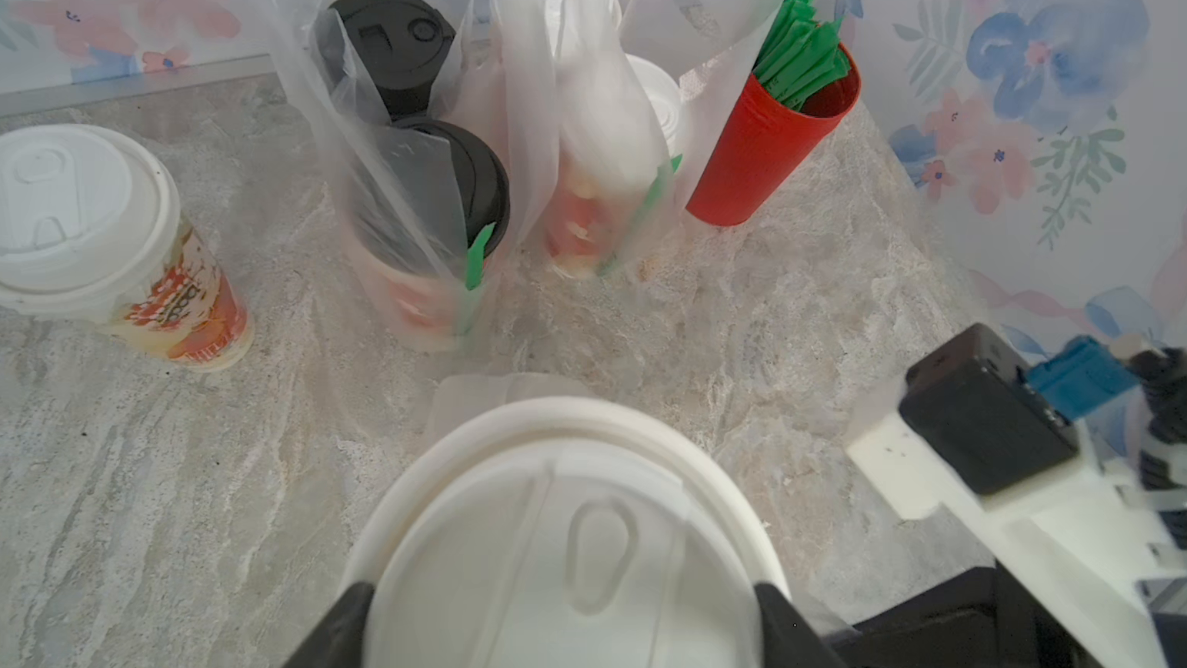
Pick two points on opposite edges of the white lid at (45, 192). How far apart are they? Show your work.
Physical size ≈ 8.0 cm
Edge pixels: (15, 130), (93, 292)
Size in pixels = sqrt((93 - 15)^2 + (292 - 130)^2) = 180 px
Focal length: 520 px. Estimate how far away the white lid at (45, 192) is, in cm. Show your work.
Depth = focal length * physical size / size in pixels = 520 * 8.0 / 180 = 23.1 cm
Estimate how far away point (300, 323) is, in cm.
41.1
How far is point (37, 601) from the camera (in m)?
0.32
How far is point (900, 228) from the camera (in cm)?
58.9
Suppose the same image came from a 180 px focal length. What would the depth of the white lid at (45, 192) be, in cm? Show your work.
Depth = focal length * physical size / size in pixels = 180 * 8.0 / 180 = 8.0 cm
